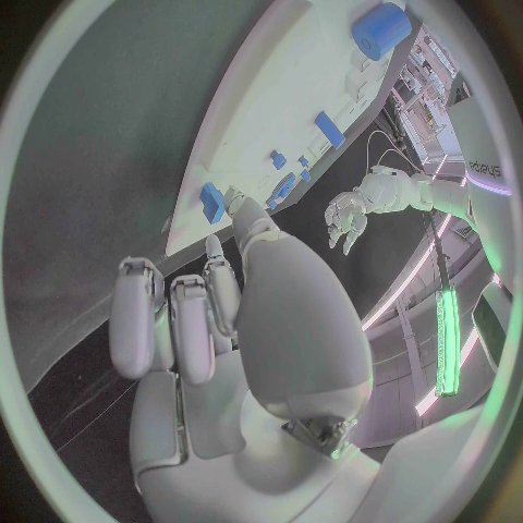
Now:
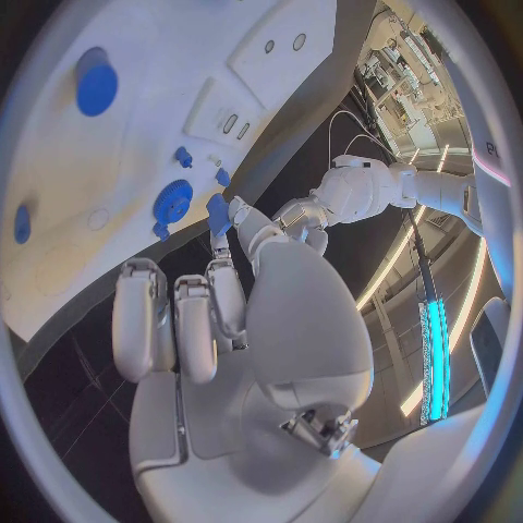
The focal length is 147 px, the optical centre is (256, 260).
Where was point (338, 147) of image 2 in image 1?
[373, 159]
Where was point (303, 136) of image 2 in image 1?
[346, 149]
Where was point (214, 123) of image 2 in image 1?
[320, 149]
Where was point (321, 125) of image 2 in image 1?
[360, 137]
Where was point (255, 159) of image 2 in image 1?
[318, 167]
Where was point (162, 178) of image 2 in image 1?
[290, 173]
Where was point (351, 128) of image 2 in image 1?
[383, 144]
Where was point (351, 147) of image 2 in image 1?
[383, 159]
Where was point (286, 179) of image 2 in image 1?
[328, 182]
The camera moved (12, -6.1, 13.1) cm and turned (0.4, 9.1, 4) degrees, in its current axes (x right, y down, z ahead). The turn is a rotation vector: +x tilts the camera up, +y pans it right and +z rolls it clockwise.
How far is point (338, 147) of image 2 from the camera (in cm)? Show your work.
In image 1: (373, 159)
Lens distortion: too large to triangulate
Depth by eye ≈ 53.1 cm
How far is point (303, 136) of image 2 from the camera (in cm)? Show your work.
In image 1: (346, 149)
Lens distortion: too large to triangulate
Depth by eye ≈ 46.1 cm
